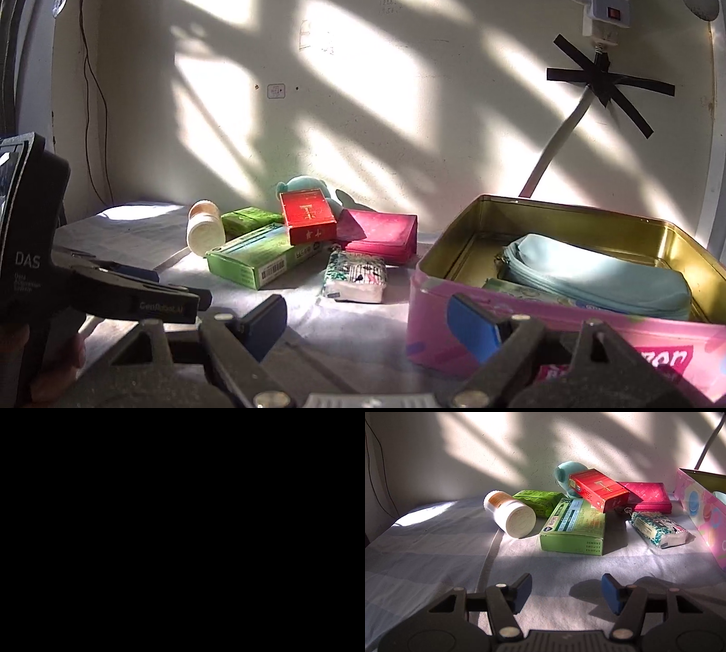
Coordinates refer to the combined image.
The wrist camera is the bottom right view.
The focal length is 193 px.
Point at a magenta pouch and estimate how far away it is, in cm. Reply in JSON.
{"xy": [648, 496], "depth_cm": 30.9}
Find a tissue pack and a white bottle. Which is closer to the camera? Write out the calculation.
Tissue pack: at (657, 528), depth ≈ 23.0 cm
White bottle: at (510, 513), depth ≈ 25.4 cm
Depths: 23.0 < 25.4
Closer to the camera: tissue pack
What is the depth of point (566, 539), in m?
0.232
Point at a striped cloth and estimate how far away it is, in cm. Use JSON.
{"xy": [429, 552], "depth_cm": 25.8}
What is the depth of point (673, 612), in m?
0.067
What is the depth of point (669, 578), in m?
0.188
